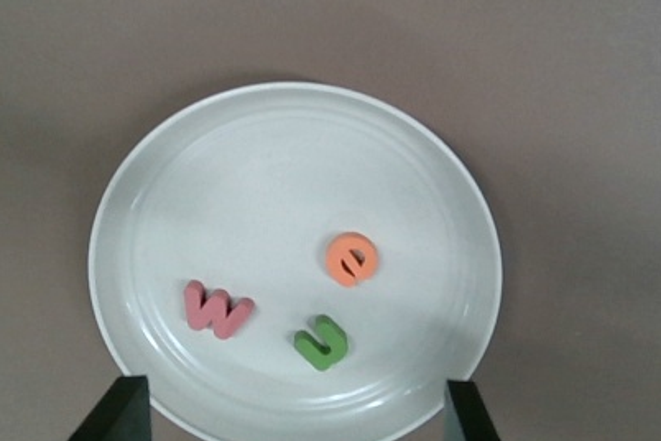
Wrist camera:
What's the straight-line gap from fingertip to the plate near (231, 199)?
about 0.166 metres
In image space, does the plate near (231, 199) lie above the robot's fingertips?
yes
